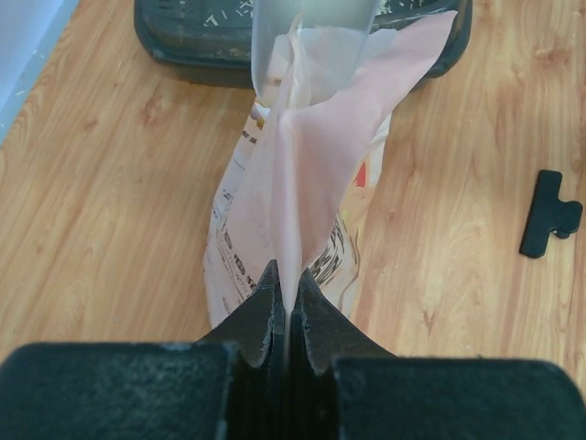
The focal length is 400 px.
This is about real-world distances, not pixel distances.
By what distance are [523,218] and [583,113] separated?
158 mm

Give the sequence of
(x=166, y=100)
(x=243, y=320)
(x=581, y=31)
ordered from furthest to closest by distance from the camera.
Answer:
1. (x=581, y=31)
2. (x=166, y=100)
3. (x=243, y=320)

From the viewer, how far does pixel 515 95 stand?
1.517 ft

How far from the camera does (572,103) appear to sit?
1.508 feet

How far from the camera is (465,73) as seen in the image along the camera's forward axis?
0.471 metres

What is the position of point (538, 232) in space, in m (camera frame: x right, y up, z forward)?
(0.253, -0.013, 0.406)

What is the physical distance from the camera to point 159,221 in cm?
41.8

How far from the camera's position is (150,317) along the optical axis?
389mm

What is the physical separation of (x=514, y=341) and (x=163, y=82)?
471 mm

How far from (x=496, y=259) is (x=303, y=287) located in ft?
1.174

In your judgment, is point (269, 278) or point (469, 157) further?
point (469, 157)

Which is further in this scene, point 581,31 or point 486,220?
point 581,31

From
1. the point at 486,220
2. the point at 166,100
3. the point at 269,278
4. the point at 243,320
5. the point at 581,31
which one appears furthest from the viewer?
the point at 581,31

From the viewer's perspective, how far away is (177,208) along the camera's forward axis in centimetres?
42.2

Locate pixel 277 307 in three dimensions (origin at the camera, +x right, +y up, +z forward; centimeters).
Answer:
(-0.4, -2.2, 9.9)

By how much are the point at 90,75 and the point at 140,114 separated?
0.278 feet

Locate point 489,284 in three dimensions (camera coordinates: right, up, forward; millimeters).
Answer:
(198, -65, 398)

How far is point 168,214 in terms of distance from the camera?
42.0cm

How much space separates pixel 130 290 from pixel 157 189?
11.0 cm

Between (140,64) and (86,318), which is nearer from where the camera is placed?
(86,318)

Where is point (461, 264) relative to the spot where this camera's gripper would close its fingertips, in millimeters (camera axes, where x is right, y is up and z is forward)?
(174, -27, 255)

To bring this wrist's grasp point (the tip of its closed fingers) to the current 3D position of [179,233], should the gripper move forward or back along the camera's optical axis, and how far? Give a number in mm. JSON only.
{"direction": "forward", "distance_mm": 265}

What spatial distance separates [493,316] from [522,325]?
28 mm

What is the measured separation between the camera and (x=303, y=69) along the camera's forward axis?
0.138m

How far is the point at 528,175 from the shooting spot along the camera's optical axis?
1.421 feet

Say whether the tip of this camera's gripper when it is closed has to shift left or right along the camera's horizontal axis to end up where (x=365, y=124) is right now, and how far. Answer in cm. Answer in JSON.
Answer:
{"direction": "right", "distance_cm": 2.2}

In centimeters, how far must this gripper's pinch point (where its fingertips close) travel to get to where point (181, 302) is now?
27.5
